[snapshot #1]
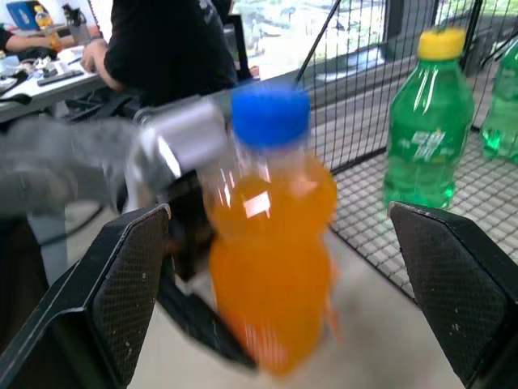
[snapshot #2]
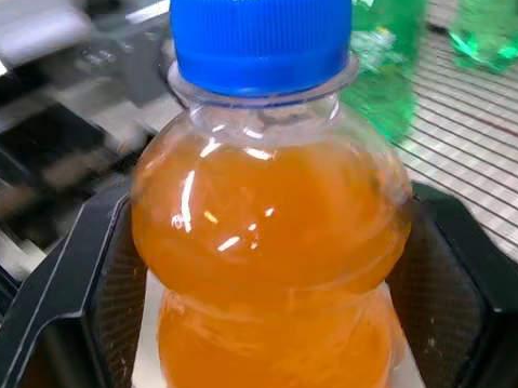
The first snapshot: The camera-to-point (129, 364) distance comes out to 69 millimeters.
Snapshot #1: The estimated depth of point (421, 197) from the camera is 280 millimeters.
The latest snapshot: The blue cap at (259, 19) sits 56 millimeters from the camera.
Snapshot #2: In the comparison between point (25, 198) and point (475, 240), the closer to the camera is point (475, 240).
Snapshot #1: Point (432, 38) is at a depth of 223 millimeters.
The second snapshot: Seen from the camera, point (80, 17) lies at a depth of 127 millimeters.
